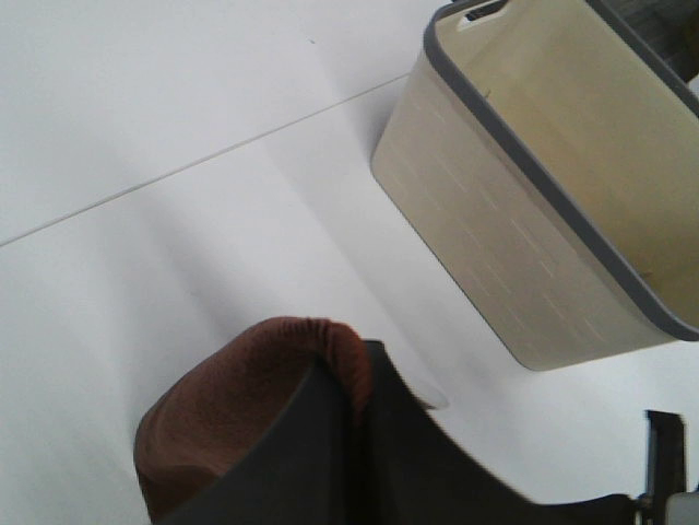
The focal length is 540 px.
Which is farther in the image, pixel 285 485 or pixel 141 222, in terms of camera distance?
pixel 141 222

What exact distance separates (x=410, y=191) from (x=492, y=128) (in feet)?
0.530

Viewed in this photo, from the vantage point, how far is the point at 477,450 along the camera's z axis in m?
0.546

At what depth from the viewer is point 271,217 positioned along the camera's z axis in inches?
23.25

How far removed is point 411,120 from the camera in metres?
0.551

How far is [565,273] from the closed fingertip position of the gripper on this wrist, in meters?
0.407

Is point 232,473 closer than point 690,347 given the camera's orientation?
Yes

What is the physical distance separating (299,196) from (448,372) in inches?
9.94

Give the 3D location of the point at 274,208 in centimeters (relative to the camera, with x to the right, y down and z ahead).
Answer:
(-8.1, -3.3, 59.7)

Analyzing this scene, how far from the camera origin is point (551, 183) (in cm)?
44.3

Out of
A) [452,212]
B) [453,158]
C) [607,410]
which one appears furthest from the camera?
[607,410]

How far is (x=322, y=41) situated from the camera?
2.405 feet

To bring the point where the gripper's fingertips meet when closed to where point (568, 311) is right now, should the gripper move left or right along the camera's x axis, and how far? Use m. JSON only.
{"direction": "right", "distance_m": 0.204}

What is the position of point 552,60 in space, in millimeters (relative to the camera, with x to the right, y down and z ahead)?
(249, -216, 661)

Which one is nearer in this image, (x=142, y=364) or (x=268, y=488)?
(x=268, y=488)

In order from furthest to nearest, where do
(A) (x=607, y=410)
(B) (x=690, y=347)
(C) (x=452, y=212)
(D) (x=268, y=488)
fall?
(B) (x=690, y=347) → (A) (x=607, y=410) → (C) (x=452, y=212) → (D) (x=268, y=488)

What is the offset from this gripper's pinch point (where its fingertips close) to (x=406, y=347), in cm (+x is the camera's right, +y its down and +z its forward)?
(6.3, 8.4, 45.1)

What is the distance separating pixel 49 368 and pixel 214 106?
12.90 inches

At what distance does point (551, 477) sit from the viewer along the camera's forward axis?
0.558 metres

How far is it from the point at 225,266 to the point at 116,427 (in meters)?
0.174

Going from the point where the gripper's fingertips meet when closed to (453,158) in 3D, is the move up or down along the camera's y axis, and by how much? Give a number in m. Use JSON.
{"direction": "up", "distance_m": 0.110}

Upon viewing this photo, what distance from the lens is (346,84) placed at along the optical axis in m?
0.711

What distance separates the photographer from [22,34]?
59.3cm

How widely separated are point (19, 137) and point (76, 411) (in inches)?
10.99

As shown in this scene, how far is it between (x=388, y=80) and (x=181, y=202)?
33.8 centimetres

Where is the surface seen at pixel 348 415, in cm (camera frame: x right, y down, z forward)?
(0.0, 3.1, 9.6)

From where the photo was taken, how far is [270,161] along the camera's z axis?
62.1 centimetres
